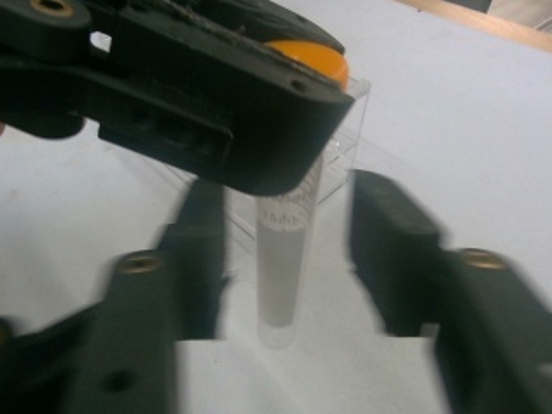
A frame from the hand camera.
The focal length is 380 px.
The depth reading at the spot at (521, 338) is 0.05 meters.
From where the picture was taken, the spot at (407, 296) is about 0.08 meters away.
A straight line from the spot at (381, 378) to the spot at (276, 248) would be 0.11 meters long.
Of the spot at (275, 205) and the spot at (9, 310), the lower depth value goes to the spot at (275, 205).
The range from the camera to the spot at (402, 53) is 0.38 meters.
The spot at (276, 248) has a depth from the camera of 0.10 meters.
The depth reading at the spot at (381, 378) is 0.18 meters.
